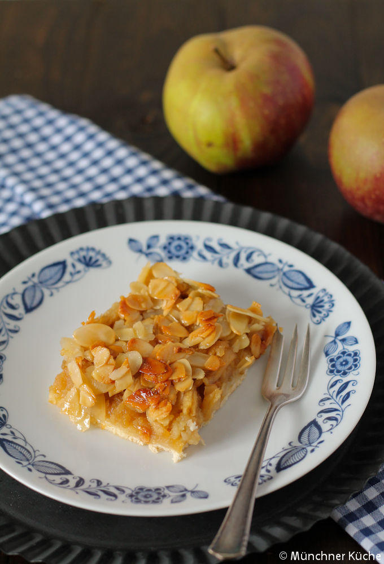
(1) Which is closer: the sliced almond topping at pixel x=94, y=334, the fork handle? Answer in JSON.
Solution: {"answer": "fork handle"}
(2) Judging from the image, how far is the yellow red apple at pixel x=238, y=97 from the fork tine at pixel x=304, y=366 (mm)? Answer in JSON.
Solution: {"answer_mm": 202}
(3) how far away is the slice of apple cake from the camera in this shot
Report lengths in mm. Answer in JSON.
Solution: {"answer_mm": 381}
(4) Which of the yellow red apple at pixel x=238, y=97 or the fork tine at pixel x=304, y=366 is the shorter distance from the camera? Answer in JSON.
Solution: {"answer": "fork tine"}
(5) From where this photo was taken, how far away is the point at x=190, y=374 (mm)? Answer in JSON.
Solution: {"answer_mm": 375}
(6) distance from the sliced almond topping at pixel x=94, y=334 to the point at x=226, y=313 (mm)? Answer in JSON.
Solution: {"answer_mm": 67}
